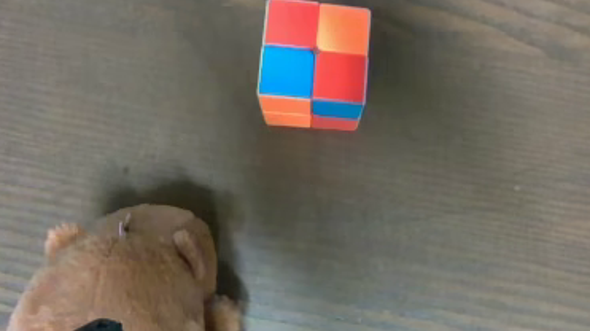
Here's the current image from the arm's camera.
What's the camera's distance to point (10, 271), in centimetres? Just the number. 27.6
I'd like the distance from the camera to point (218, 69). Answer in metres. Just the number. 0.295
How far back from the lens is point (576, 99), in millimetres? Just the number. 287
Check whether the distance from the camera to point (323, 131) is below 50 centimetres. Yes.
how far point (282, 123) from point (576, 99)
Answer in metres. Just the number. 0.174
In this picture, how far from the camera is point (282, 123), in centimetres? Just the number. 28.1
